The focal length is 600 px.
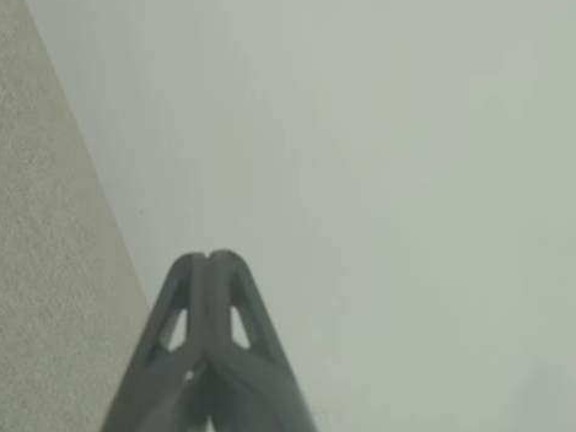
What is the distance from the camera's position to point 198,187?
686mm

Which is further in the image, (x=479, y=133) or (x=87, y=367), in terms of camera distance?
(x=479, y=133)

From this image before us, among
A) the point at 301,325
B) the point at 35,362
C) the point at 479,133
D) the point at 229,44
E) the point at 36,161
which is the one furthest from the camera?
the point at 301,325

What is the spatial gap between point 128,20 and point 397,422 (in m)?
0.706

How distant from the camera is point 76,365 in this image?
0.319 m

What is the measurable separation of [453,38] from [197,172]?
0.982 ft

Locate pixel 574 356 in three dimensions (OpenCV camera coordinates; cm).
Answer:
(39.7, 19.6, 86.9)

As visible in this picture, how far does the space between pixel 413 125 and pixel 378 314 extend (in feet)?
0.901

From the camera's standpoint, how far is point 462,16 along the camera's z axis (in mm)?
596

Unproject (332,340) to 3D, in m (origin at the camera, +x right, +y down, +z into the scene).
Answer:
(0.060, 0.171, 0.835)

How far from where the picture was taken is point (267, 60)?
1.998 ft

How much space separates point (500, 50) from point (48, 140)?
46.3cm

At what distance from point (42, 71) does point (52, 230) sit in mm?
95

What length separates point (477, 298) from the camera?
80.3 centimetres

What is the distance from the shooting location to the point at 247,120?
64.3cm

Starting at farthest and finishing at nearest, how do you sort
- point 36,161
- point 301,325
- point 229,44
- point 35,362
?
1. point 301,325
2. point 229,44
3. point 36,161
4. point 35,362

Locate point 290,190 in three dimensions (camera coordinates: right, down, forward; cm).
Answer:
(0.2, -3.0, 69.5)

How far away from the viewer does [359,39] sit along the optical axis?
0.602 metres

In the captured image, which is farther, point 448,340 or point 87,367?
point 448,340

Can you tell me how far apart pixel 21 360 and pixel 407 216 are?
0.533 m

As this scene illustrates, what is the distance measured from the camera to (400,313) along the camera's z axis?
81.0 centimetres

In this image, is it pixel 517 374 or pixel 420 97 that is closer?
pixel 420 97

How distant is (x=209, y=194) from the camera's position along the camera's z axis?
2.273 feet
